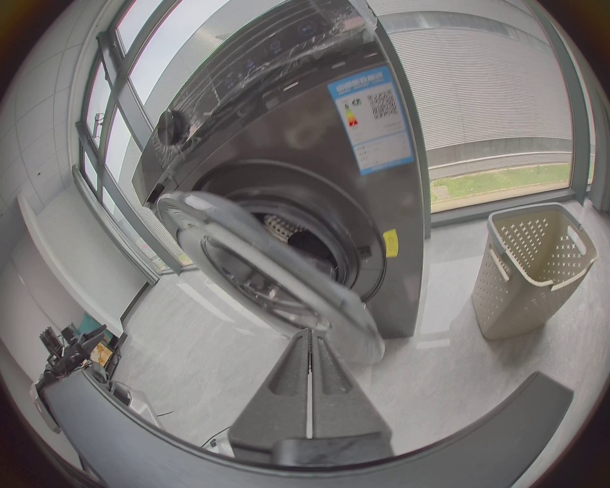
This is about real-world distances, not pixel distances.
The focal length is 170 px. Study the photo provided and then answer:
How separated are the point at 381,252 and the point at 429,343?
1.554 ft

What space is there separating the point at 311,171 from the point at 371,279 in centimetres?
23.4

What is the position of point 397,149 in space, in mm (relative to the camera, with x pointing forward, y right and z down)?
(152, 102, -104)

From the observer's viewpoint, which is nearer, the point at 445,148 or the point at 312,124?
the point at 312,124

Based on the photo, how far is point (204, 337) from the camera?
0.909 m

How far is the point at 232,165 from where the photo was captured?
0.699 feet

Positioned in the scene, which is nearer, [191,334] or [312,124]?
[312,124]

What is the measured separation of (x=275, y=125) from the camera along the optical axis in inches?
6.48

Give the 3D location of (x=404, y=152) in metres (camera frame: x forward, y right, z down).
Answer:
(0.152, 0.111, -0.101)

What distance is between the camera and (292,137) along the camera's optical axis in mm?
172

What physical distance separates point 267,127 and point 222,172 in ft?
0.342

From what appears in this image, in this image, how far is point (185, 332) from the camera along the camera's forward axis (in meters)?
1.033

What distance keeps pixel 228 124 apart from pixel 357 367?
0.725 meters

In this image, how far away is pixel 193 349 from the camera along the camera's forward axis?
2.826 ft

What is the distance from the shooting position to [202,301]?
1256 millimetres

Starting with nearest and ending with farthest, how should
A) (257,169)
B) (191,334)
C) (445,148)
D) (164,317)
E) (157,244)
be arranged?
1. (257,169)
2. (445,148)
3. (191,334)
4. (164,317)
5. (157,244)

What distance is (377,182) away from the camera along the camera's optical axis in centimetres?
18.4

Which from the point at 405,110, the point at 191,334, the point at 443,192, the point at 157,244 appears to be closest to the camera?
the point at 405,110

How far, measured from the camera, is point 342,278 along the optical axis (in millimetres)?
330

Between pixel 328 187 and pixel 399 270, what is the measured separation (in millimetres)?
194

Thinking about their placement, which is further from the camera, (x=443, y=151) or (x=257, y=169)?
(x=443, y=151)

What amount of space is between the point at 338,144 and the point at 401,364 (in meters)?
0.641

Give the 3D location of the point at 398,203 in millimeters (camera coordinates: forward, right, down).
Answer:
(195, 122, -52)
